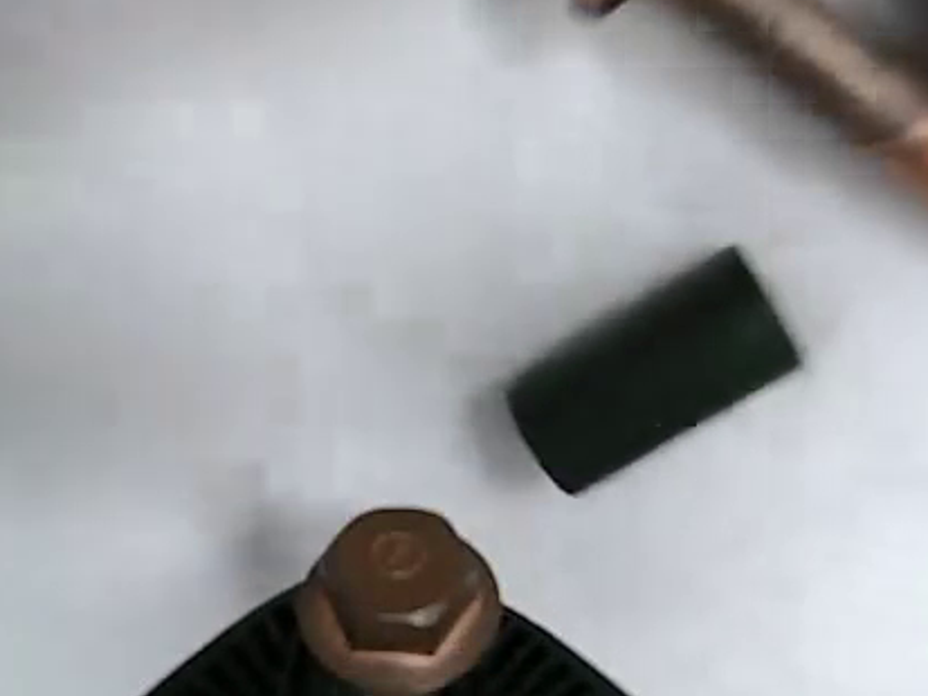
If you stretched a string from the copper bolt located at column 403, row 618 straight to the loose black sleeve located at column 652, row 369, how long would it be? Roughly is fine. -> Approximately 5cm.
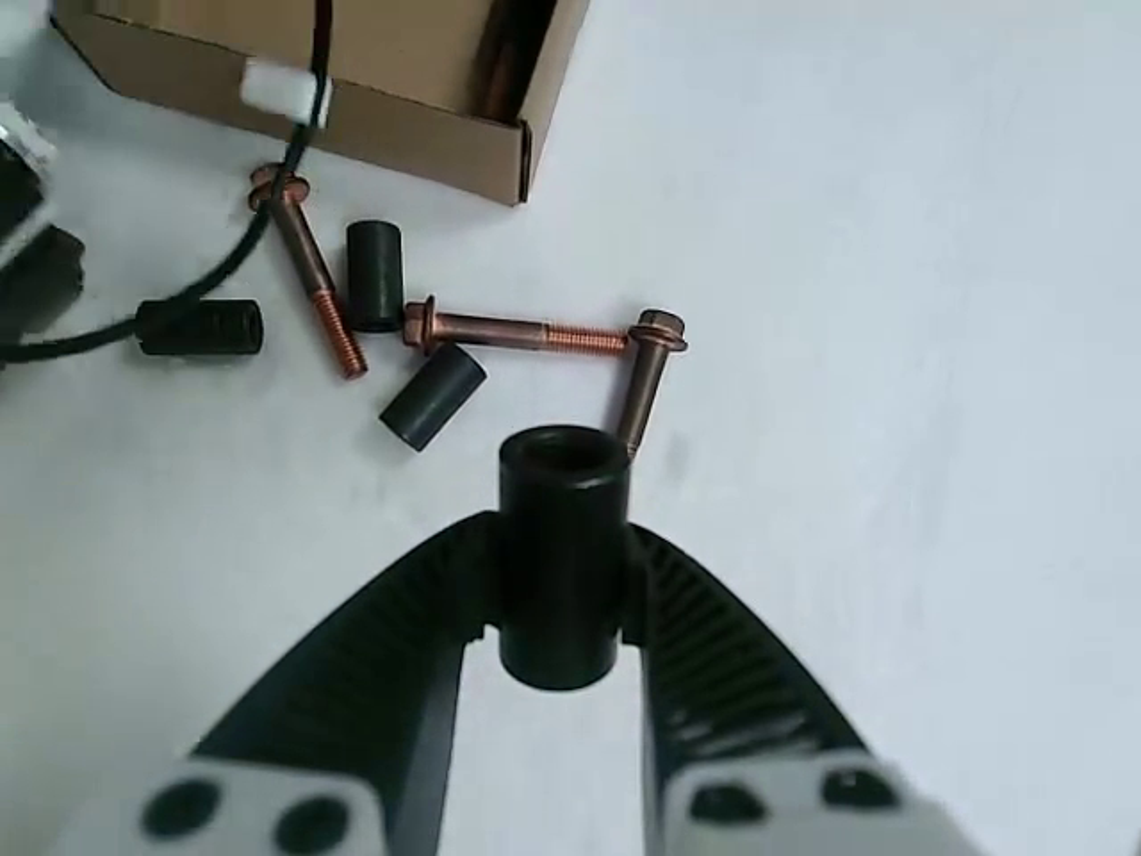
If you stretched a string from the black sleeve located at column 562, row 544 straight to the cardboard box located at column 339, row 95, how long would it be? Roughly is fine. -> Approximately 18cm.
